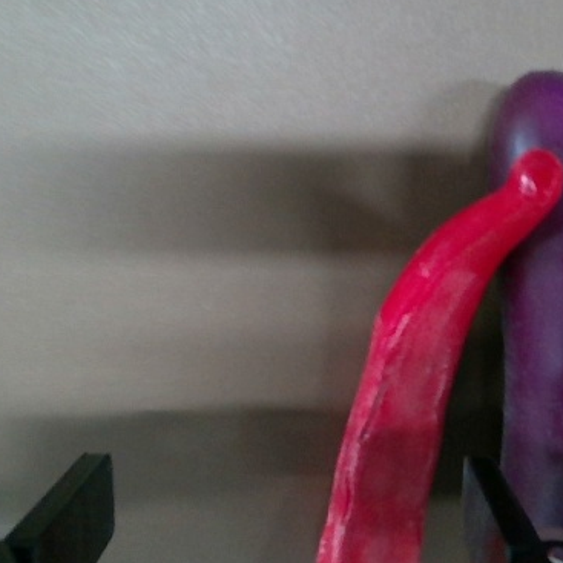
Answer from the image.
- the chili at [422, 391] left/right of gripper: Right
